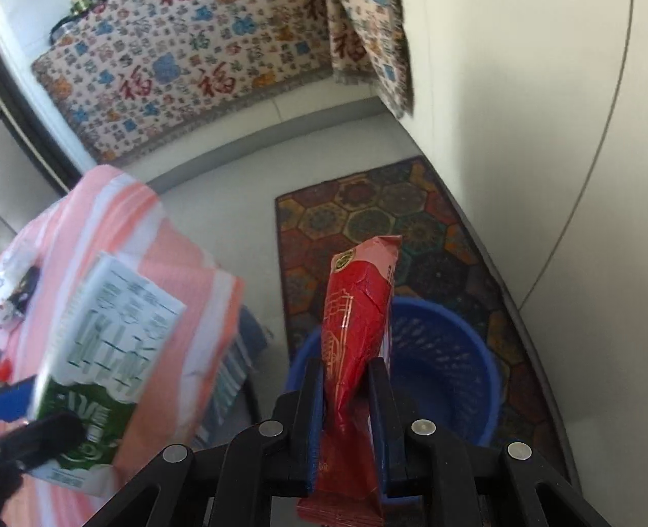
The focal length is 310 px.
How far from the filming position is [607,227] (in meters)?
0.225

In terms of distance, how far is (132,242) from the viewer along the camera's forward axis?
0.278 m

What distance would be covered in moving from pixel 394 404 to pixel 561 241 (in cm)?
37.2

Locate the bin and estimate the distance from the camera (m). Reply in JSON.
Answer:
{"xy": [453, 356], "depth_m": 0.426}

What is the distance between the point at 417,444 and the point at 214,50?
103.2 centimetres

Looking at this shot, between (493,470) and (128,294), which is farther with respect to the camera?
(128,294)

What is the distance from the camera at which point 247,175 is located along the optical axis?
1.072 metres

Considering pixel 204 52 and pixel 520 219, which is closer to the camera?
pixel 520 219

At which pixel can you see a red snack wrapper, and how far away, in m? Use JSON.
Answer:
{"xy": [355, 337], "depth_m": 0.127}

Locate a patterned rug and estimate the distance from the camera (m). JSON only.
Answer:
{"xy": [380, 209], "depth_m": 0.828}

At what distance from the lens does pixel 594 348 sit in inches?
10.99

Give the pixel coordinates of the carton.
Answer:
(101, 356)

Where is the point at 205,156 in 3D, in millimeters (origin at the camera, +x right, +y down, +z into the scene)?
(-443, -404, 1068)

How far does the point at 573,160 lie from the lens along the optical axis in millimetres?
254

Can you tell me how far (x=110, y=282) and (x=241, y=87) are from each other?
34.03 inches

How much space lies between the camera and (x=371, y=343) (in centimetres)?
12.7

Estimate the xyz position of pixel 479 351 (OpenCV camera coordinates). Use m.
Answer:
(0.186, 0.103, 0.333)

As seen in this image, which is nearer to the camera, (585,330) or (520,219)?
(585,330)

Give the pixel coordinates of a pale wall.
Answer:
(600, 153)

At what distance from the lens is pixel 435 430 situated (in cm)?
7.4

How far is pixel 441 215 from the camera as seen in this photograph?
772 millimetres
